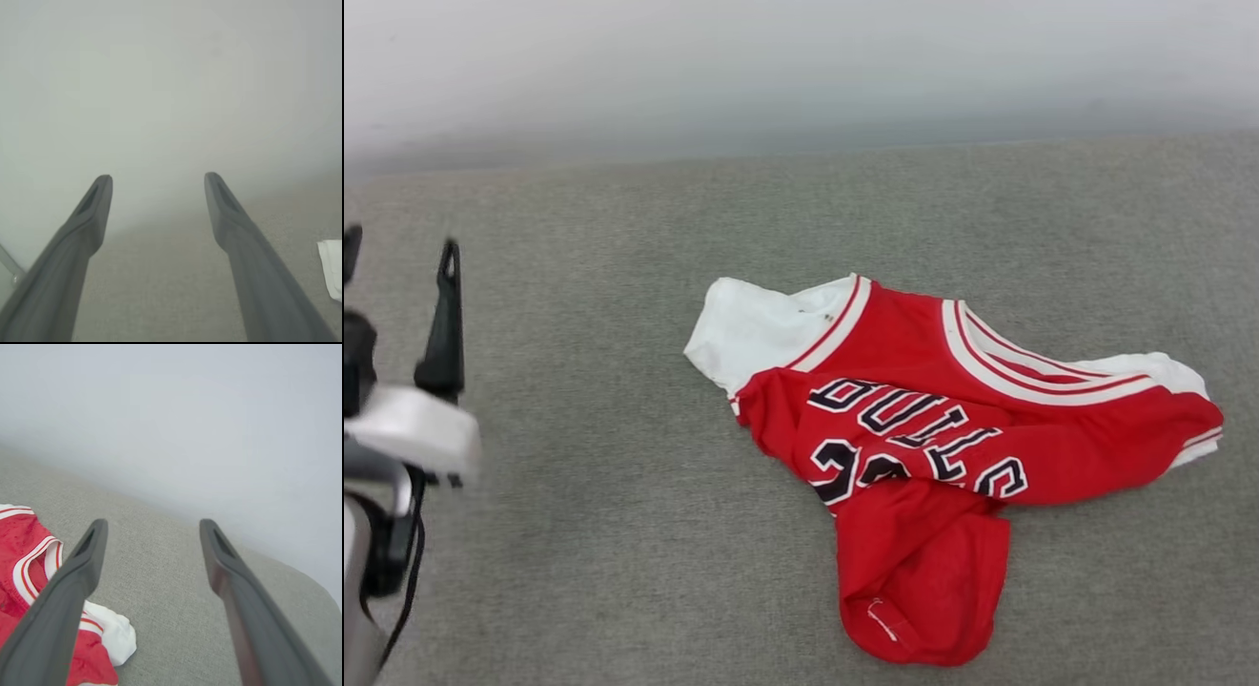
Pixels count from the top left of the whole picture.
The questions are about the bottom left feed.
Prompt: Report the depth value at pixel (235,518). Roughly is fine.
Response: Its depth is about 24 inches.

Prompt: Which one's nearer, pixel (288,390) or pixel (253,490)?
Response: Pixel (288,390) is closer.

Prompt: For this image, determine the depth of pixel (115,375). Roughly is fine.
Response: Pixel (115,375) sits about 19 inches away.

Prompt: Which would the camera see as farther away: pixel (99,380) or pixel (28,511)?
Response: It would be pixel (99,380).

Prompt: What's the camera's distance to pixel (33,507)? Roughly is fine.
Response: The depth is 15 inches.

Prompt: Find the real distance, not the image one, between pixel (253,490) and pixel (33,507). Roughly is fine.
Response: ~18 inches

